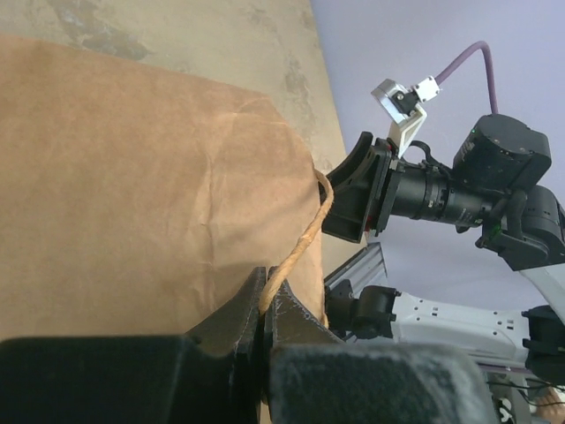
What depth does the camera see the spot at pixel (196, 49) at? -> 51.8 centimeters
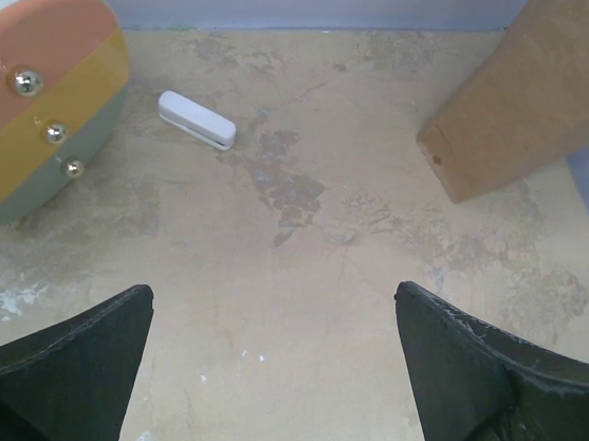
What depth does the camera see the spot at pixel (489, 73) at? -> 52.5 centimeters
